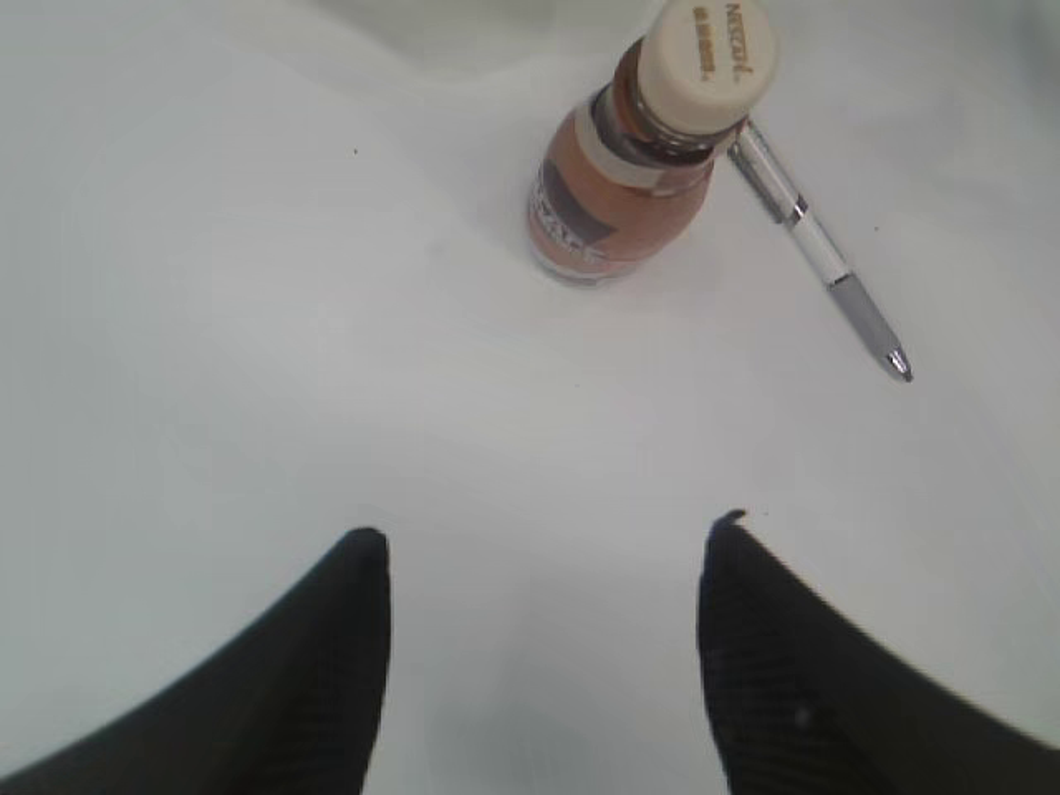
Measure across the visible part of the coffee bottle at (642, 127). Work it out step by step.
Physical span ≈ 4.4 cm
Opposite edges: (600, 90), (707, 184)
Apparent span = √((707 − 600)² + (184 − 90)²) = 142 px
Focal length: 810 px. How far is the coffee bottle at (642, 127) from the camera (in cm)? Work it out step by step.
Distance = focal length × physical span ÷ apparent span = 810 × 4.4 ÷ 142 = 25.1 cm
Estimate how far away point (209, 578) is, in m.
0.33
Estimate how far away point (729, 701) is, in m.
0.10
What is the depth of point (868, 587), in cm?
36.4
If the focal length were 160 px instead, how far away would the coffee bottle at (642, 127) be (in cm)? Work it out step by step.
Distance = focal length × physical span ÷ apparent span = 160 × 4.4 ÷ 142 = 5.0 cm
